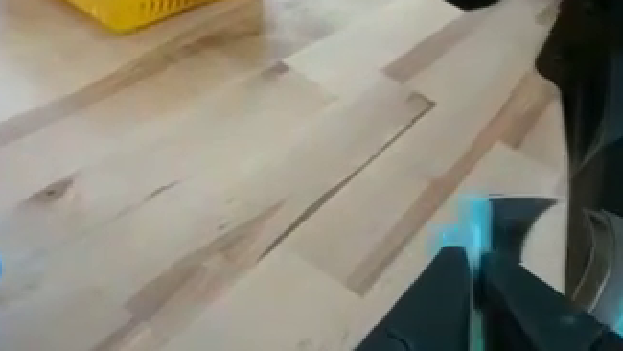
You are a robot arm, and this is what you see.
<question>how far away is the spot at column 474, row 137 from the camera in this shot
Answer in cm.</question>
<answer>37.9 cm</answer>
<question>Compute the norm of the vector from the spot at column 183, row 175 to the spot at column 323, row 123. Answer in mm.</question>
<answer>89 mm</answer>
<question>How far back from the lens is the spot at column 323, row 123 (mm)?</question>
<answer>362 mm</answer>
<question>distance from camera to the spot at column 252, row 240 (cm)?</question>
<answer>29.0 cm</answer>
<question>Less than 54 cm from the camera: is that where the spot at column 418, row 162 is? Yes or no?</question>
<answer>yes</answer>
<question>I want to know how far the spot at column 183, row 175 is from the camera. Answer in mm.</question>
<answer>314 mm</answer>
